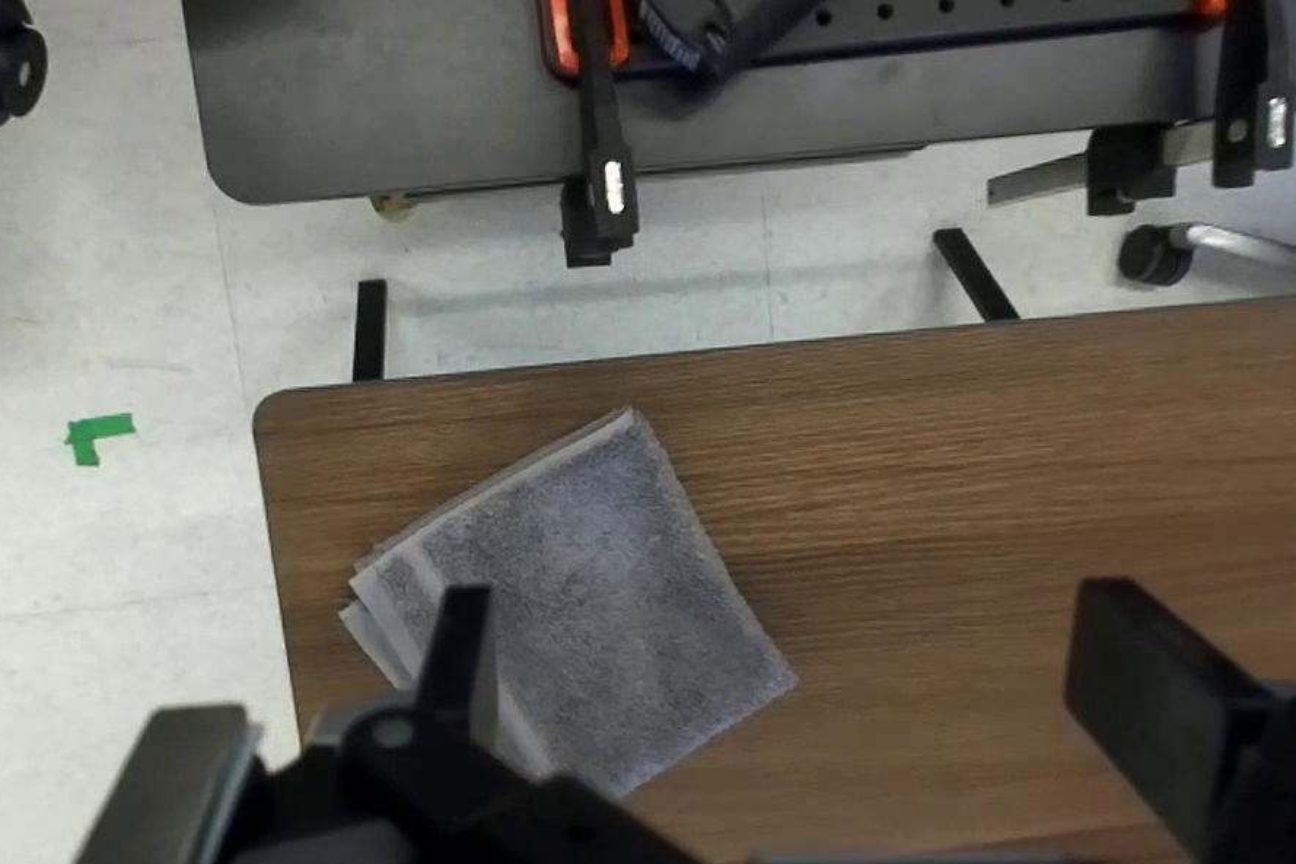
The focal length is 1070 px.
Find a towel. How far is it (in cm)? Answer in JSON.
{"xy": [643, 663], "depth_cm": 53.2}
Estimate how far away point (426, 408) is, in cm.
53.0
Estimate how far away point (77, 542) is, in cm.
122.1
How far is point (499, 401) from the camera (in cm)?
53.0
